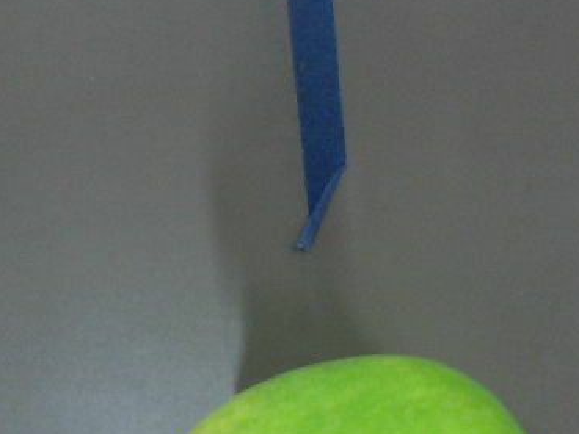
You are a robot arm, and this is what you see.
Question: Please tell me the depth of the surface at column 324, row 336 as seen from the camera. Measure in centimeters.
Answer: Approximately 17.6 cm.

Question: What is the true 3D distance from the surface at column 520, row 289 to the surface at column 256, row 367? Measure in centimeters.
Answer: Looks like 6.6 cm.

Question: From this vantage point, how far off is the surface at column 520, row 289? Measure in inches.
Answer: About 6.7 in.

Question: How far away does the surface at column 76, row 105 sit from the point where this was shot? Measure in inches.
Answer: Around 6.9 in.

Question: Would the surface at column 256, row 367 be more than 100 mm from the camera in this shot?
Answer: Yes

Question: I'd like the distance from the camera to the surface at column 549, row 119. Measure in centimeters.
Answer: Approximately 16.3 cm.

